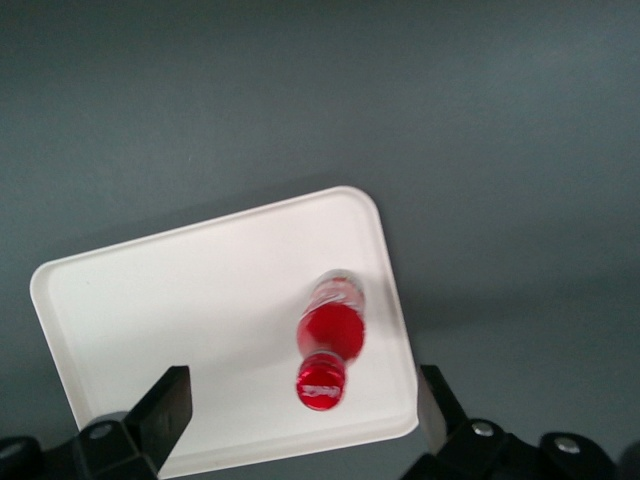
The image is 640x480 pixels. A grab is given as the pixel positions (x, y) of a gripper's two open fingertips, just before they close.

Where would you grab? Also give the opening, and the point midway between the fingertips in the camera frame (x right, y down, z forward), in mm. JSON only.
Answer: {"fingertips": [[286, 345], [364, 354]], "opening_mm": 50, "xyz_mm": [0, 70, 247]}

